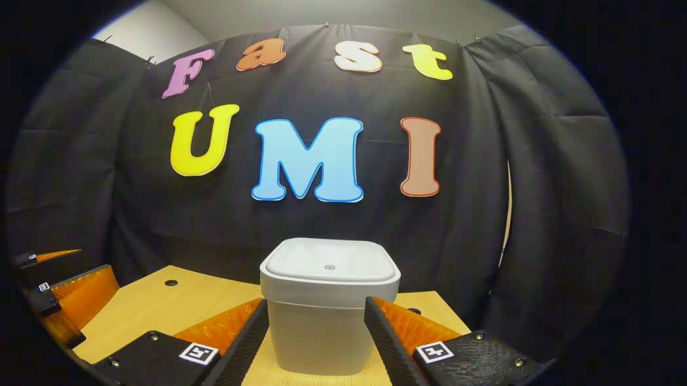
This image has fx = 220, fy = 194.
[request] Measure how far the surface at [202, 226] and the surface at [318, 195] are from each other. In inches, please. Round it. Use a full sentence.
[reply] The direct distance between the surface at [202, 226] and the surface at [318, 195] works out to 18 inches.
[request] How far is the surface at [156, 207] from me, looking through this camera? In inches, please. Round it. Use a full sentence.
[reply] From the lens, the surface at [156, 207] is about 23 inches away.
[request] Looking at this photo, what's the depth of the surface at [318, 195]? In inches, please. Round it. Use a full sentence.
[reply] The camera's distance to the surface at [318, 195] comes out to 25 inches.
